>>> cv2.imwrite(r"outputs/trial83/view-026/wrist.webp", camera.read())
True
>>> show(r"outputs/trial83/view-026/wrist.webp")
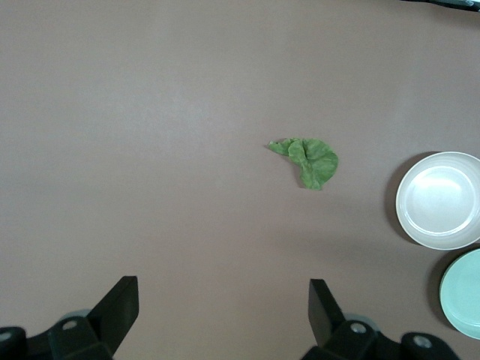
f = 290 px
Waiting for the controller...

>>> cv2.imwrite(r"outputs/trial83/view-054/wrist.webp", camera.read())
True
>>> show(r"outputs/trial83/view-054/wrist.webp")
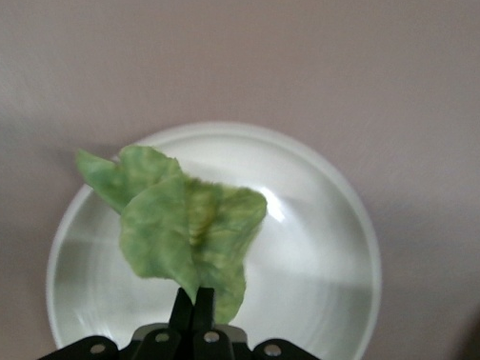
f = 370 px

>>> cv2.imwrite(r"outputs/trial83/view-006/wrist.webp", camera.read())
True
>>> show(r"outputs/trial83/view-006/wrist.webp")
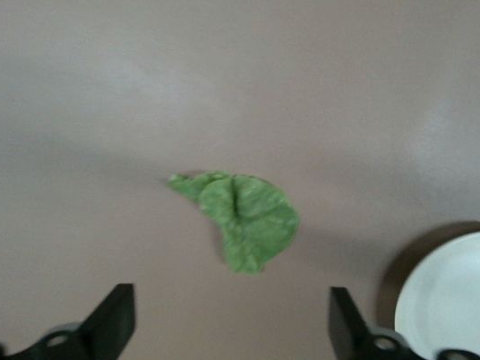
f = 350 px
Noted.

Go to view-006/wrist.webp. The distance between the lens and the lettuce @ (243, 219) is fifteen inches.
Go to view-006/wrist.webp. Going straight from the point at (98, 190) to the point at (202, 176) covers five inches.
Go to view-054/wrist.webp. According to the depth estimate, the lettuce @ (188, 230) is eight inches from the camera.
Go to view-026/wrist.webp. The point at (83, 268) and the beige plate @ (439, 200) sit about thirty-one inches from each other.
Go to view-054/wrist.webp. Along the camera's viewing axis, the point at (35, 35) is nine inches out.
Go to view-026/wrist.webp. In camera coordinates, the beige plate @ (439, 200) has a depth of twenty-three inches.
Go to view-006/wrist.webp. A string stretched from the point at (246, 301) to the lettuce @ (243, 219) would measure four inches.
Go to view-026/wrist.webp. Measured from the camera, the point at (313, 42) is twenty-three inches away.
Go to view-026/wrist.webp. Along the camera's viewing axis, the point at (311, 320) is six inches out.
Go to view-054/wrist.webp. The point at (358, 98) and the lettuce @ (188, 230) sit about six inches from each other.
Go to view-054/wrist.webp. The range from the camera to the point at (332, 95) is ten inches.
